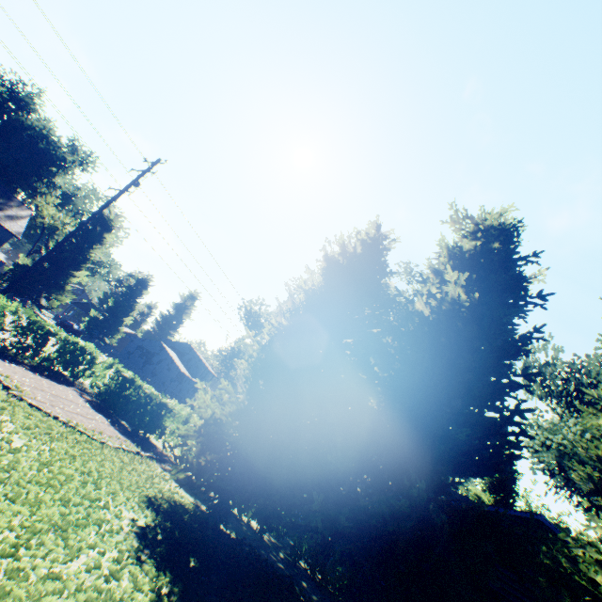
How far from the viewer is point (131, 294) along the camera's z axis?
55344 millimetres

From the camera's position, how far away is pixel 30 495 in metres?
4.84

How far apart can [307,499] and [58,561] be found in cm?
457

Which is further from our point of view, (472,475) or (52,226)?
(52,226)

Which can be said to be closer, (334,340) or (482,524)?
(482,524)

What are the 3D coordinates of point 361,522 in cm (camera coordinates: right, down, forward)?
(147, 537, 730)

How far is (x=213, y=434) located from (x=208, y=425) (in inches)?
15.5

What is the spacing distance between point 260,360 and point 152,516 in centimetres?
444

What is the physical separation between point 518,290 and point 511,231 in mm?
2927

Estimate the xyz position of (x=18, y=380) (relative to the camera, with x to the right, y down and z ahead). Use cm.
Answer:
(-960, 270, 1023)

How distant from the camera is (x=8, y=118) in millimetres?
48156

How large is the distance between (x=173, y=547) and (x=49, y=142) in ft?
226

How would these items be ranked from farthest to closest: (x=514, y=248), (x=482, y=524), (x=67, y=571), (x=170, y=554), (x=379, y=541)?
(x=514, y=248) → (x=482, y=524) → (x=379, y=541) → (x=170, y=554) → (x=67, y=571)

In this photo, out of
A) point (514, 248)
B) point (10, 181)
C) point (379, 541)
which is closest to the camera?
point (379, 541)

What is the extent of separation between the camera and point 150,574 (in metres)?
4.81

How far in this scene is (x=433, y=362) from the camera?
8.17m

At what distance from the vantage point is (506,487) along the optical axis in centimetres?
4375

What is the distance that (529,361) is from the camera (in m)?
18.9

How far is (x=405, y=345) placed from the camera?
9.52 meters

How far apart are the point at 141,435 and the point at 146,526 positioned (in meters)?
8.34

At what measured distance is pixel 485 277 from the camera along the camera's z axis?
9.41m

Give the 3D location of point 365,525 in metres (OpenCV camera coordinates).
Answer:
(1.48, 5.14, 6.90)

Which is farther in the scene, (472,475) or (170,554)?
(472,475)
